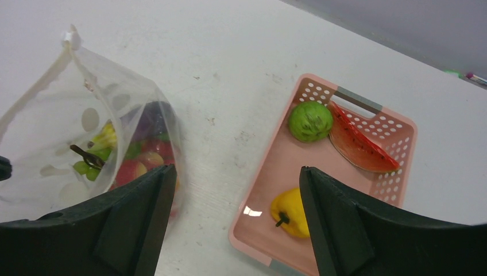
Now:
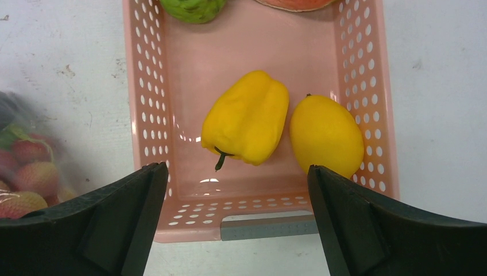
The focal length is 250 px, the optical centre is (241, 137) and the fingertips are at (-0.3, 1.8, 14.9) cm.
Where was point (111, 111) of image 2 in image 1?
[222, 156]
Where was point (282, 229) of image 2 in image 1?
out of view
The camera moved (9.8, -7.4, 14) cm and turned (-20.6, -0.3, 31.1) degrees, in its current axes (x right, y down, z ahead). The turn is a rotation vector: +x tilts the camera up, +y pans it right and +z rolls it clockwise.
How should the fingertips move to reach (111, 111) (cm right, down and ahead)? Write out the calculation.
In image 1: (222, 156)
Lens distortion: small
With the camera's turn undone = (222, 156) rotated by (20.6, 0.3, -31.1) degrees = (211, 76)
Shift in x = 211 - 111 = 100 px
Pixels from centre = 211 - 241 = -30 px
Depth = (focal length * move right - pixels from centre * move ahead) / shift = (250 * 9.8 - (-30) * 14) / 100 = (2450 - (-420)) / 100 = 2870 / 100 = 28.7 cm
Right of the camera = (x - centre x) * depth / focal length = (111 - 241) * 28.7 / 250 = -14.9 cm
Down from the camera = (y - centre y) * depth / focal length = (111 - 137) * 28.7 / 250 = -3.0 cm
From the fingertips = (right, down, depth) - fingertips = (-14.9, -3.0, 28.7) - (-0.3, 1.8, 14.9) = (-14.6, -4.8, 13.8) cm
Between the fingers? no
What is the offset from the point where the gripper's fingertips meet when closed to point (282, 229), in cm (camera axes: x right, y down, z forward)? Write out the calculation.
In image 1: out of view, so can't triangulate
Depth by eye: about 19.7 cm
Right of the camera = (x - centre x) * depth / focal length = (282 - 241) * 19.7 / 250 = 3.2 cm
Down from the camera = (y - centre y) * depth / focal length = (229 - 137) * 19.7 / 250 = 7.2 cm
From the fingertips = (right, down, depth) - fingertips = (3.2, 7.2, 19.7) - (-0.3, 1.8, 14.9) = (3.5, 5.4, 4.8) cm
Between the fingers? no
